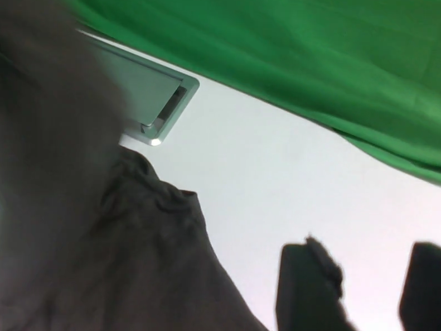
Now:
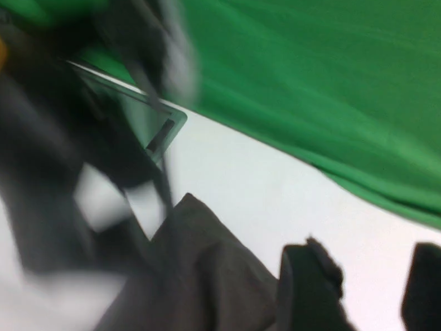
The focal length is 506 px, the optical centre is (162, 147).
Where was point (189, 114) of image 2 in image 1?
[201, 79]
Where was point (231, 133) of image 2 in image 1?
[246, 98]
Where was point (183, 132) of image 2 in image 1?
[195, 99]
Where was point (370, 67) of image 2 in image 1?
[398, 22]
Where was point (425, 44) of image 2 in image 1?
out of view
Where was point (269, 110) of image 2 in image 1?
[286, 73]
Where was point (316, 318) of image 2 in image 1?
on the gripper
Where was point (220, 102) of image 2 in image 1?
[233, 66]
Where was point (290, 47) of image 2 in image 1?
[308, 3]
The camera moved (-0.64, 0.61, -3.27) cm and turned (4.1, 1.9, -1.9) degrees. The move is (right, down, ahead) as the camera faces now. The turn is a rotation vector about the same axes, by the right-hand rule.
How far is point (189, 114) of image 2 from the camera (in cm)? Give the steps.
Match in image 1: (201, 79)
Lens distortion: small
With the camera's turn undone = (201, 79) rotated by (-4.1, -1.9, 1.9) degrees = (186, 117)
Disparity in x = 186 - 189 = -3 px, too small to triangulate
Estimated depth: about 65.7 cm
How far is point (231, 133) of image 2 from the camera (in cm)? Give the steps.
Match in image 1: (246, 98)
Lens distortion: small
With the camera's turn undone = (246, 98) rotated by (-4.1, -1.9, 1.9) degrees = (229, 137)
Disparity in y = 137 - 133 = 4 px, too small to triangulate
Estimated depth: about 64.4 cm
